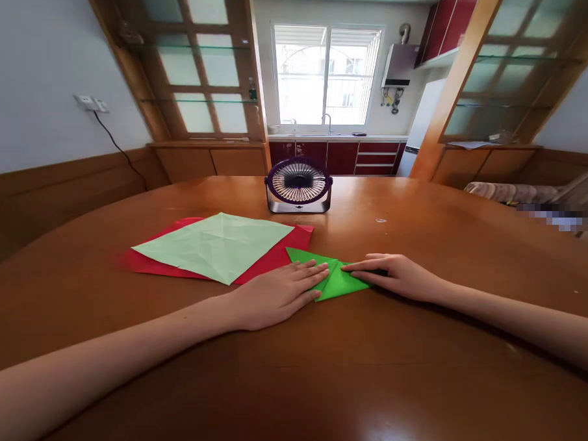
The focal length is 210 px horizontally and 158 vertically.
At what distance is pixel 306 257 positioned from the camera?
1.169ft

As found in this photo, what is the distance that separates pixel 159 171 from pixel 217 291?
1.798 m

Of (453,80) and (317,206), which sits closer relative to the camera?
(317,206)

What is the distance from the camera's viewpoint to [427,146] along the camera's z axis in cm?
175.1

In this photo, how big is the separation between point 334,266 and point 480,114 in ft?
7.824

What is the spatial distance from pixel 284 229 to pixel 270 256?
0.105 meters

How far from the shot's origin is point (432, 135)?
5.603 feet

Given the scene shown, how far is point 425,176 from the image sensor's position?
173.3cm

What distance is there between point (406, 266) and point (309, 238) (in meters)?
0.197

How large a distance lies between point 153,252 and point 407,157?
286.9cm

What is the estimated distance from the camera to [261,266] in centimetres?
34.3

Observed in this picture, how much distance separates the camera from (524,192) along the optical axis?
1.322 meters

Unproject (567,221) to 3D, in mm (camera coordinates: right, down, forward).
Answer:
(1879, 9, 1276)

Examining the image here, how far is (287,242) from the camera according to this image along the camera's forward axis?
408mm

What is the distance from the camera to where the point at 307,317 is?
248mm

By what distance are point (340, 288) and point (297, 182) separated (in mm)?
337

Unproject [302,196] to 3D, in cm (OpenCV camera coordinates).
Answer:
(2.2, -7.8, 52.0)

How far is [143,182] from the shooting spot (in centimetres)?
162.3

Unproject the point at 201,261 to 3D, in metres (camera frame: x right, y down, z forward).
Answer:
(-0.153, 0.091, 0.357)
